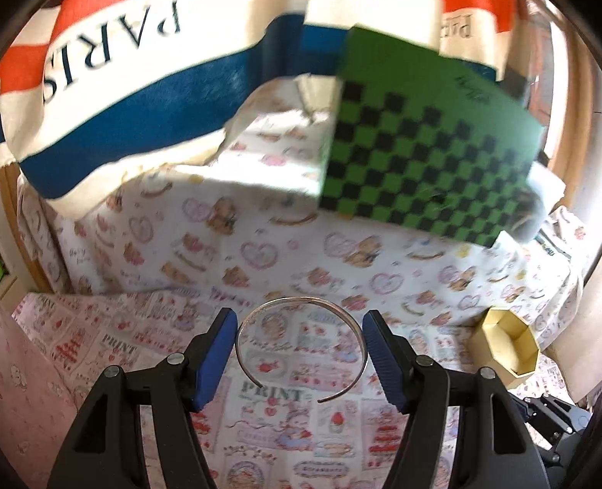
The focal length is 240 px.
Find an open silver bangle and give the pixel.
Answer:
[301, 346]

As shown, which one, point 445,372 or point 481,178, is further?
point 481,178

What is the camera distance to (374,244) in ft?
0.68

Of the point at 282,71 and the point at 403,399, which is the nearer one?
the point at 403,399

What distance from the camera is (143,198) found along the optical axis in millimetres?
193

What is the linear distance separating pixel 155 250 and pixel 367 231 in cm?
22.3

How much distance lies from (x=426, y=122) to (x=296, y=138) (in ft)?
0.57

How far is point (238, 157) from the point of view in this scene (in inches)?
9.33

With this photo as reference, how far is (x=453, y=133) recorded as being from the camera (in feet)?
0.40

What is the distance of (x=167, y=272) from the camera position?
249 millimetres

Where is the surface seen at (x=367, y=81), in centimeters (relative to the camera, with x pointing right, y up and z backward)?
(4.0, 9.7, -11.2)

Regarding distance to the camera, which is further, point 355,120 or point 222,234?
point 222,234

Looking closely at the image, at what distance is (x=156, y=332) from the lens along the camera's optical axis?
20.9cm

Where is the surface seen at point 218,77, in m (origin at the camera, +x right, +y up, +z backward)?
(-0.066, 0.137, -0.148)

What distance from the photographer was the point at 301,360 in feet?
0.70

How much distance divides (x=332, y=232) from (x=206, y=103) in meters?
0.15

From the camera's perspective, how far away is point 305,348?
22.4 cm

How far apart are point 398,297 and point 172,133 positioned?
0.916 ft
